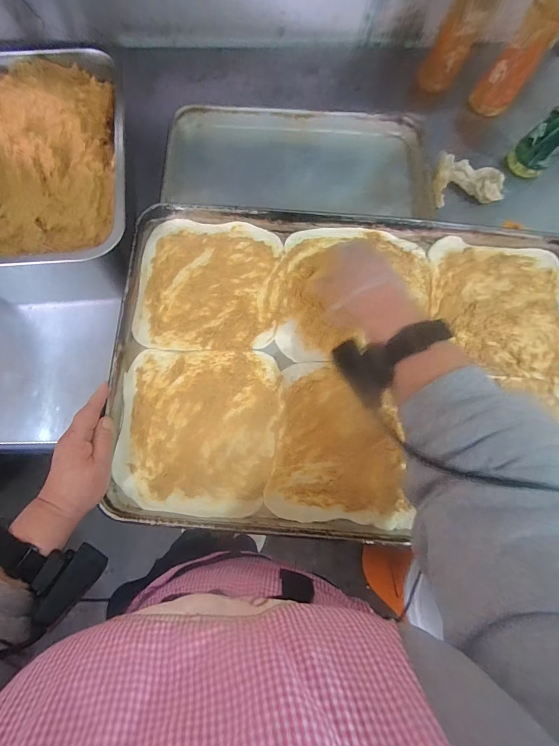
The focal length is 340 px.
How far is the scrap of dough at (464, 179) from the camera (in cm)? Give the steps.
Edges: (432, 179), (505, 179)
Real span ≈ 12.7 cm
Apparent span = 505 − 432 = 73 px
Depth = focal length × real span ÷ apparent span = 340 × 12.7 ÷ 73 = 59.2 cm
